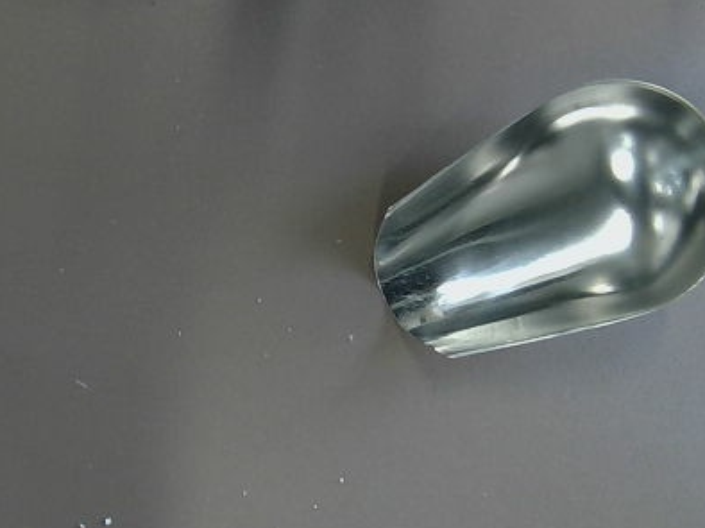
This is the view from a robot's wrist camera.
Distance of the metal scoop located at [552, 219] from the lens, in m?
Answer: 0.355 meters, roughly.
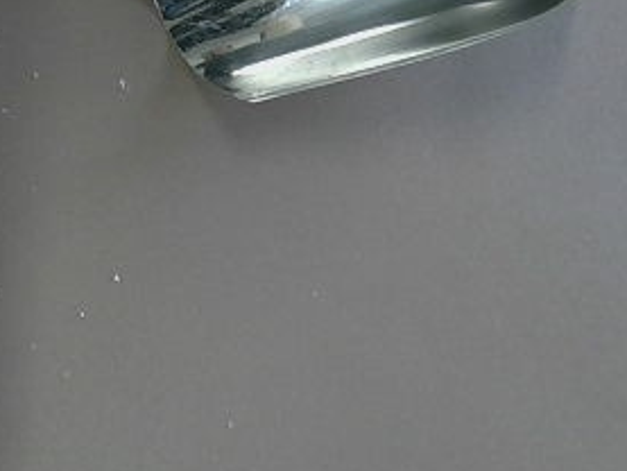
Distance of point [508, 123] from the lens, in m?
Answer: 0.349 meters, roughly.
